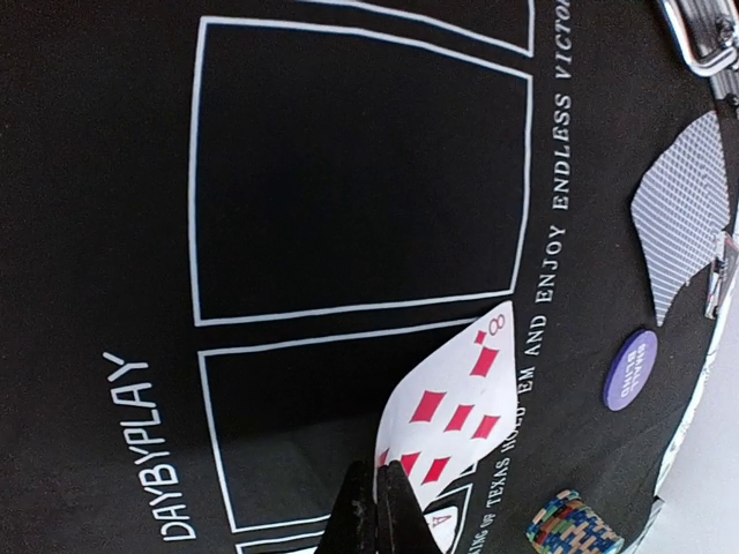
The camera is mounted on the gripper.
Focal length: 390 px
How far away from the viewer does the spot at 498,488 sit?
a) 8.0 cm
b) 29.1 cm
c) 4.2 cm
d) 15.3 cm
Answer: d
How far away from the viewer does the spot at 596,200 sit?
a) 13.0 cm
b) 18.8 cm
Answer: a
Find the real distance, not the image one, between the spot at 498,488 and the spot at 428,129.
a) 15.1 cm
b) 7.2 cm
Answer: a
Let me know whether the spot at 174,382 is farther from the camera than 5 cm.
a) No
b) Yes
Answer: b
